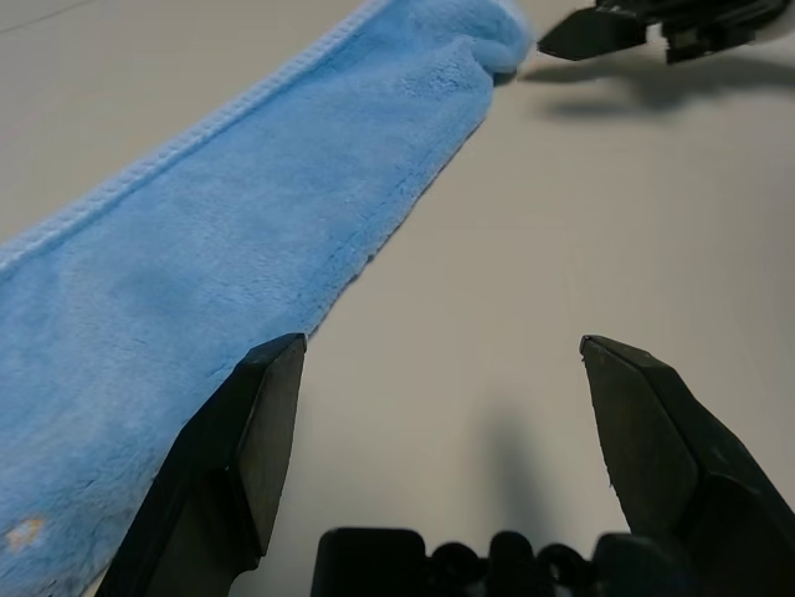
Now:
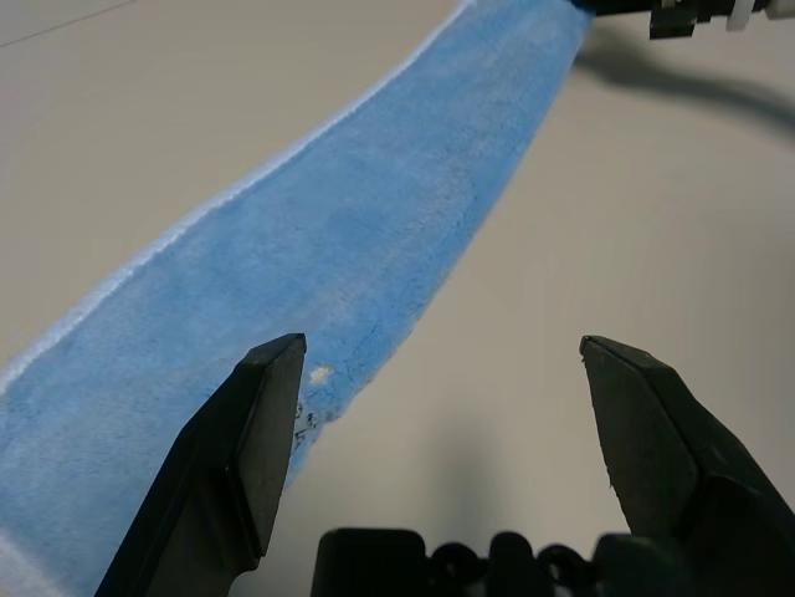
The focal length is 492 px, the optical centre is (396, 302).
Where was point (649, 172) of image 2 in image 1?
[655, 141]
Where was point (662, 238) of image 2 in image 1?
[678, 209]
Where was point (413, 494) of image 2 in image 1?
[425, 516]
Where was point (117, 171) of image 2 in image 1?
[76, 177]
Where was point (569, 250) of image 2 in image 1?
[578, 229]
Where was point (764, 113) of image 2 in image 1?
[771, 73]
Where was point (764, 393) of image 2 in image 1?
out of view
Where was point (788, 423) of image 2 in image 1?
out of view
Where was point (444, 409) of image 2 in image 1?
[454, 415]
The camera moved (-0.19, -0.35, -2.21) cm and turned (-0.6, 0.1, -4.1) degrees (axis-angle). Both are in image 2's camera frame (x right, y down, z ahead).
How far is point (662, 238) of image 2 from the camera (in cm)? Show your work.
Match in image 1: (678, 209)
Lens distortion: small
With the camera's turn undone = (678, 209) rotated by (0.6, -0.1, 4.1) degrees = (683, 224)
Parallax in x = 683 - 662 = 21 px
Pixels from centre = 683 - 396 = 287 px
Depth = (focal length * move right - pixels from centre * move ahead) / parallax = (492 * (-0.19) - 287 * (-2.21)) / 21 = (-93.48 - (-634.27)) / 21 = 540.79 / 21 = 25.8 cm
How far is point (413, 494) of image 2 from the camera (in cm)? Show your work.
Match in image 1: (425, 516)
Lens distortion: small
With the camera's turn undone = (425, 516) rotated by (0.6, -0.1, 4.1) degrees = (409, 511)
Parallax in y = 511 - 494 = 17 px
Pixels from centre = 511 - 302 = 209 px
Depth = (focal length * move down - pixels from centre * move ahead) / parallax = (492 * (-0.35) - 209 * (-2.21)) / 17 = (-172.2 - (-461.89)) / 17 = 289.69 / 17 = 17.0 cm
